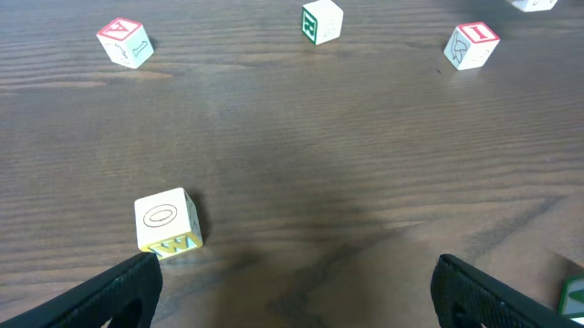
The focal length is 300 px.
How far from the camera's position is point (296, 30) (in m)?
0.320

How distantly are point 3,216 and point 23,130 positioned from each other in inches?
3.08

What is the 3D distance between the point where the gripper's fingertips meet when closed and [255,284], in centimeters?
9.7

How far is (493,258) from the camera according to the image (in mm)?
191

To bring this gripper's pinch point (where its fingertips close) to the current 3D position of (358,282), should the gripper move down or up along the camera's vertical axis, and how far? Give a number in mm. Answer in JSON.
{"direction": "down", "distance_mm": 39}

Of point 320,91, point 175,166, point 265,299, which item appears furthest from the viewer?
point 320,91

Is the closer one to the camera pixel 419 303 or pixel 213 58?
pixel 419 303

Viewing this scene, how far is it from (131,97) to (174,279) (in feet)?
0.558

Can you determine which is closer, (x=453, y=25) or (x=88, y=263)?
(x=88, y=263)

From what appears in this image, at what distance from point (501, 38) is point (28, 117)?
0.467 m

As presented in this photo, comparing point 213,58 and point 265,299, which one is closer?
point 265,299

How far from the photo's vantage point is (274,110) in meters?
0.257

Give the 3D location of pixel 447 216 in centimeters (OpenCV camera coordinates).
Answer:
(10.8, 3.6, 20.7)

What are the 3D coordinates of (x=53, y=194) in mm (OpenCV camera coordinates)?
(-173, 21, 210)

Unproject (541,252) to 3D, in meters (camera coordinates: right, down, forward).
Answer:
(0.163, 0.058, 0.194)

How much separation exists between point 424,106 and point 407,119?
0.082 feet

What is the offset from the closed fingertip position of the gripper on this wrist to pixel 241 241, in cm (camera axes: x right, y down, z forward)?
(-3.4, 1.7, 9.9)

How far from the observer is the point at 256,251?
19.1 cm

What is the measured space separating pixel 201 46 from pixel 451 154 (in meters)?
0.257

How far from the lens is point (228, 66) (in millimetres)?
286

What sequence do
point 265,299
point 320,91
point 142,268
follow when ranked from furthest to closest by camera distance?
point 320,91 > point 265,299 > point 142,268

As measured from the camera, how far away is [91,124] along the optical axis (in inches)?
9.65

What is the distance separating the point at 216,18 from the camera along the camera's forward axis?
1.083ft

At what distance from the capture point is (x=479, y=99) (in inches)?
10.60

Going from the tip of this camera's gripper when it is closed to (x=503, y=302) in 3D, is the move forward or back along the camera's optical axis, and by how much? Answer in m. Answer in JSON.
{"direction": "back", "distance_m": 0.031}

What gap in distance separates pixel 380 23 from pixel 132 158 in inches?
11.40

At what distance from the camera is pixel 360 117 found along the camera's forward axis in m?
0.255
